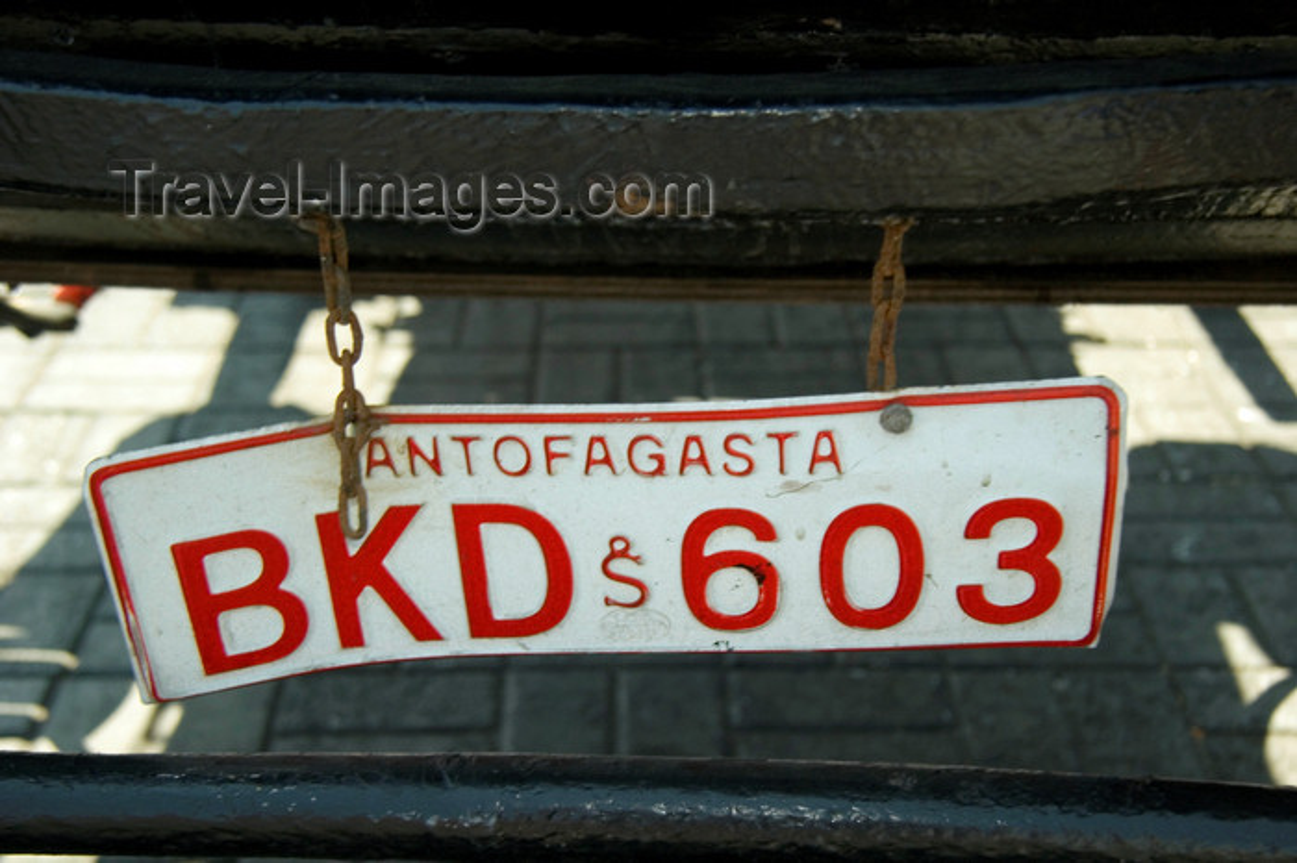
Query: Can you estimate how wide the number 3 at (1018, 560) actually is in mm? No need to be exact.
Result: 38
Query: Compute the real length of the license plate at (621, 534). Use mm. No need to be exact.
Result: 359
